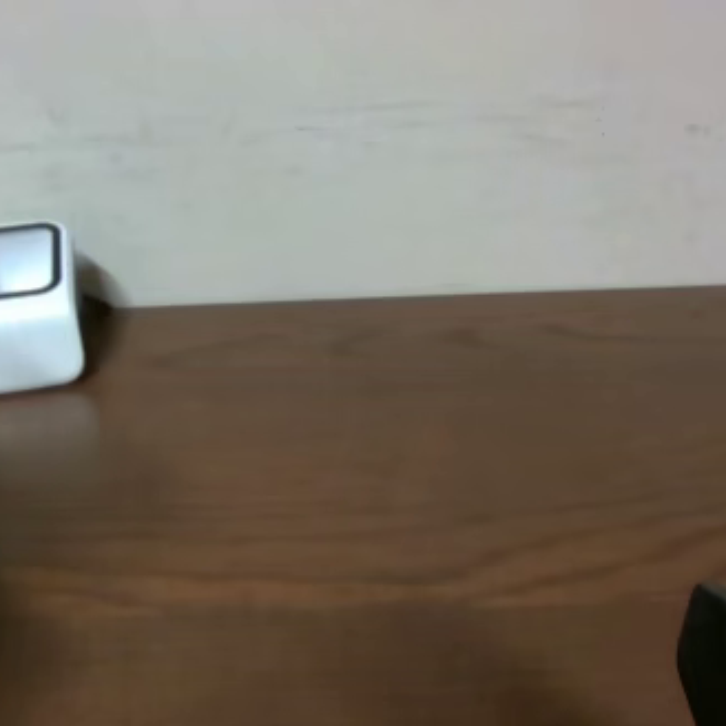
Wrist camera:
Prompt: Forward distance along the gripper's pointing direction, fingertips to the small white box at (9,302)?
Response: 381 mm

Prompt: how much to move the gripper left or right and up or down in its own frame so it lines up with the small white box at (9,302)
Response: 197 mm to the left and 68 mm down

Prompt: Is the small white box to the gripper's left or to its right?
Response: Left

